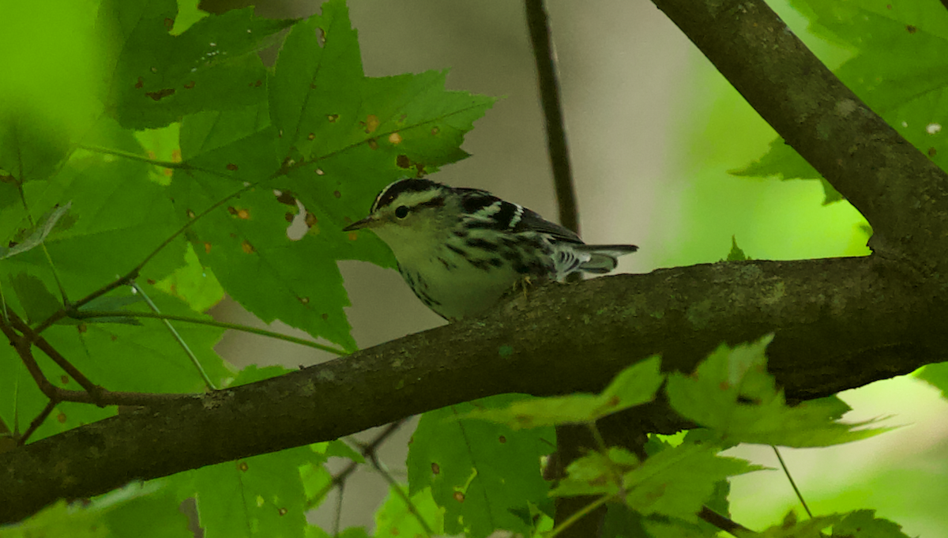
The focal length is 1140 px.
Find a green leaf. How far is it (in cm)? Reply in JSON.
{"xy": [757, 403], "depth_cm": 39.5}
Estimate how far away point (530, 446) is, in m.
0.59
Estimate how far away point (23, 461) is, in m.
0.51
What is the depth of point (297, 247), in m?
0.59
